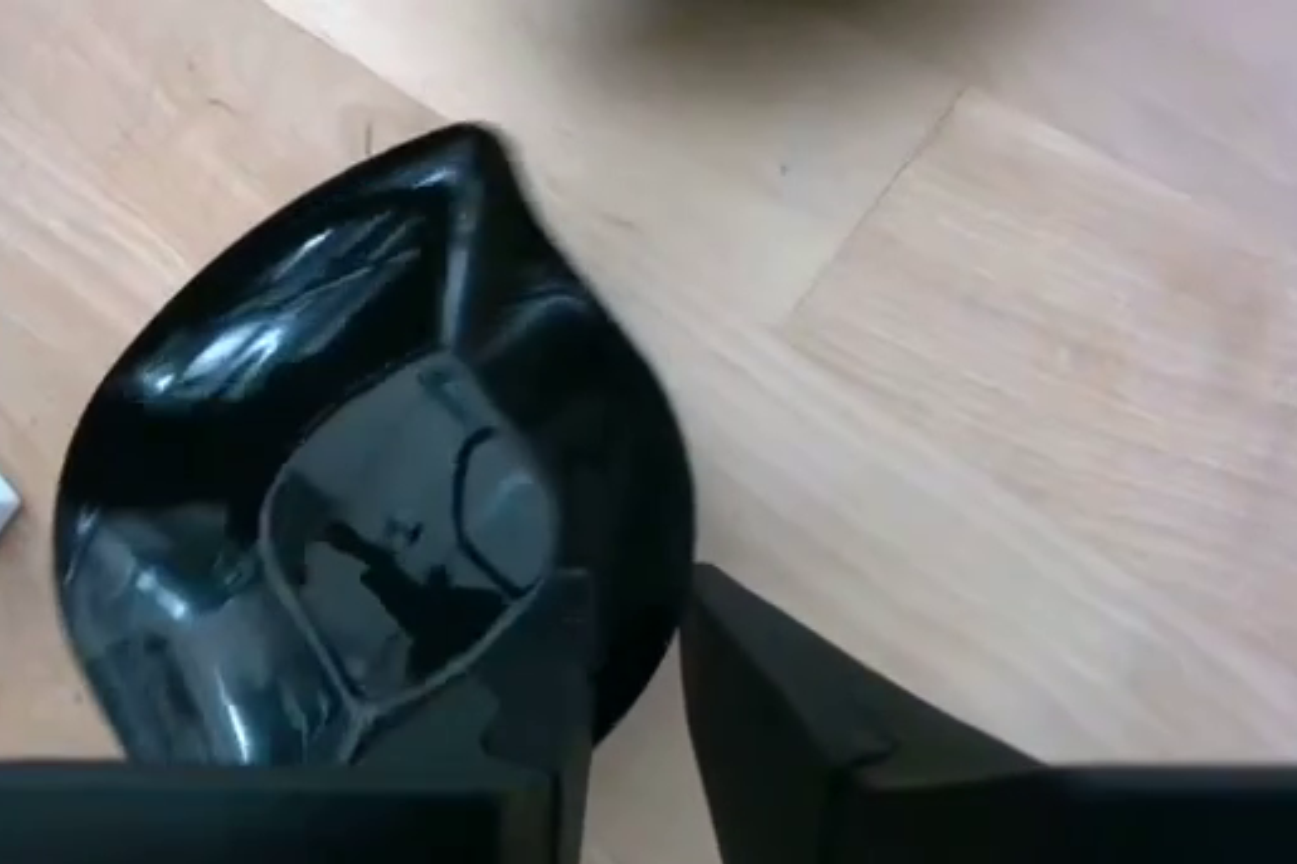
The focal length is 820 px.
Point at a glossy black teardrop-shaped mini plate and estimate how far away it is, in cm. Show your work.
Pixel: (376, 444)
Endpoints: (90, 679), (639, 356)
Span in pixels = sqrt((639 - 90)^2 + (679 - 356)^2) = 637 px
Real span: about 9.6 cm
Distance from the camera = focal length * real span / span in pixels = 820 * 9.6 / 637 = 12.4 cm
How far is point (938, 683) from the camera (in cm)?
11.0
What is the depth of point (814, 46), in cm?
13.0
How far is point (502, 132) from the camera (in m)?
0.143
